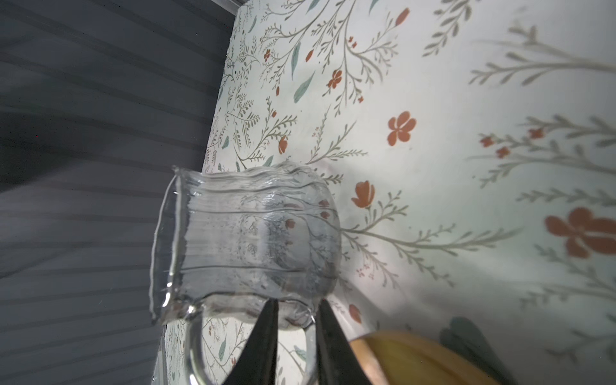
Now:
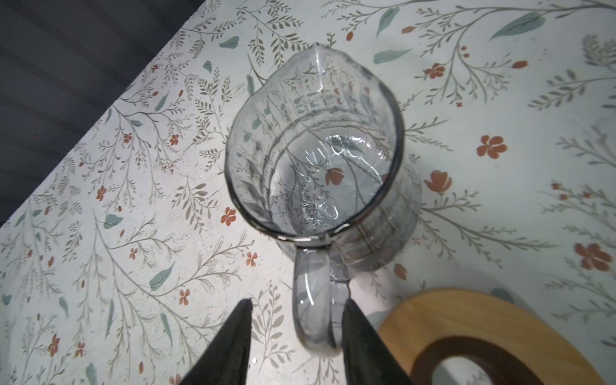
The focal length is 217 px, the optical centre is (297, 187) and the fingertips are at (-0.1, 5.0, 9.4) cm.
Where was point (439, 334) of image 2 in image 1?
out of view
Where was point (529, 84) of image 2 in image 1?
[417, 31]
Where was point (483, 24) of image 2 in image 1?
[359, 3]
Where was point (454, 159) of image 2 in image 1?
[371, 162]
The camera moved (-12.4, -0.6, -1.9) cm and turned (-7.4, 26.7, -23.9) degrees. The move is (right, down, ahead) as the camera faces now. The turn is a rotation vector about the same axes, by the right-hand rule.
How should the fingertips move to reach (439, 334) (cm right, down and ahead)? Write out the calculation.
Match in image 1: out of view, so can't triangulate
Estimated depth: about 11.4 cm
Right of the camera: about 7.5 cm
Down from the camera: about 7.3 cm
Offset = (right, down, depth) - fingertips = (7.5, 7.3, 11.4) - (-0.1, 5.0, 9.4) = (7.6, 2.3, 2.0) cm
If I closed now, would that point be between the fingertips? no
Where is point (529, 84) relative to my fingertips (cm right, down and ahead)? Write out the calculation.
Match in image 1: (417, 31)
Lens distortion: small
Corrected for the turn = (417, 31) rotated by (7.4, -26.7, 23.9) degrees = (363, 58)
Parallax in x = 363 - 529 = -166 px
Pixels from centre = 363 - 297 = 66 px
Depth = (focal length * move right - pixels from centre * move ahead) / parallax = (217 * (-12.4) - 66 * (-1.9)) / (-166) = (-2690.8 - (-125.4)) / (-166) = -2565.4 / (-166) = 15.5 cm
Right of the camera: about 16.7 cm
Down from the camera: about -6.9 cm
Offset = (right, down, depth) - fingertips = (16.7, -6.9, 15.5) - (-0.1, 5.0, 9.4) = (16.8, -11.9, 6.1) cm
If I closed now, would that point be between the fingertips? no
